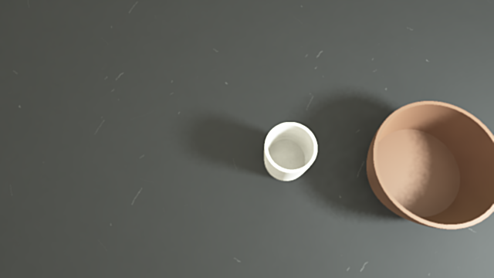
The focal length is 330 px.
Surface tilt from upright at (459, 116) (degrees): 6
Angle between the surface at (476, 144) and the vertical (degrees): 10
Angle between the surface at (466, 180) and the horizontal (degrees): 73
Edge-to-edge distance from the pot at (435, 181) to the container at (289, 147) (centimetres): 6.1
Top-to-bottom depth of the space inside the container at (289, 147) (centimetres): 5.6
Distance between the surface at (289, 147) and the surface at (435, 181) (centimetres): 18.1
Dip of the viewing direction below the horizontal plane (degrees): 73
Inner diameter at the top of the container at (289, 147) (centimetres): 5.1
